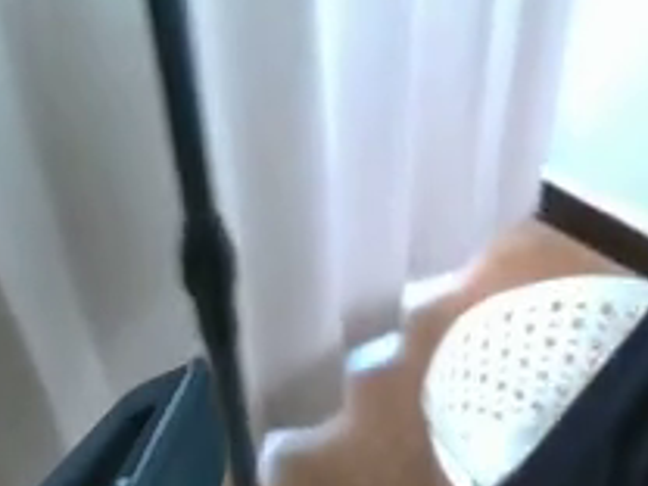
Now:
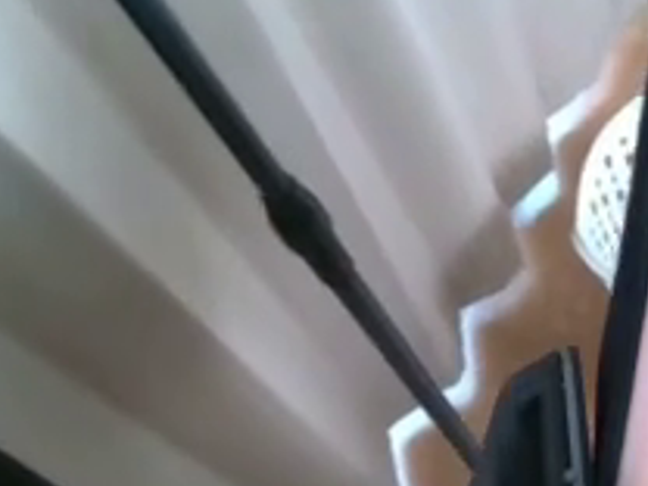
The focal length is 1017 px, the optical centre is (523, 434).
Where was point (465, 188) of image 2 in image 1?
[318, 316]
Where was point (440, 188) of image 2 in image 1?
[295, 307]
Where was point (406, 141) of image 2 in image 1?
[287, 252]
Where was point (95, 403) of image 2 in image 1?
out of view
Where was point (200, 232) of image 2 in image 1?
[60, 256]
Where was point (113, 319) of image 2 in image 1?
out of view
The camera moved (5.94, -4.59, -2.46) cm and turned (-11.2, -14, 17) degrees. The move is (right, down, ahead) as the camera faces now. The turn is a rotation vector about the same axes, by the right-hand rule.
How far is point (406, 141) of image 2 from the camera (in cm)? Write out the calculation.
In image 1: (287, 252)
Lens distortion: small
With the camera's turn undone = (287, 252) rotated by (11.2, 14, -17) degrees = (458, 92)
Parallax in x = 458 - 406 = 52 px
Pixels from centre = 458 - 523 = -65 px
Depth = (focal length · move right - pixels from centre · move ahead) / parallax = (1017 · 5.94 - (-65) · (-2.46)) / 52 = (6040.98 - 159.9) / 52 = 5881.08 / 52 = 113.1 cm
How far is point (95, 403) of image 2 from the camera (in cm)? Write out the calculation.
In image 1: out of view, so can't triangulate
Depth ≈ 93.6 cm
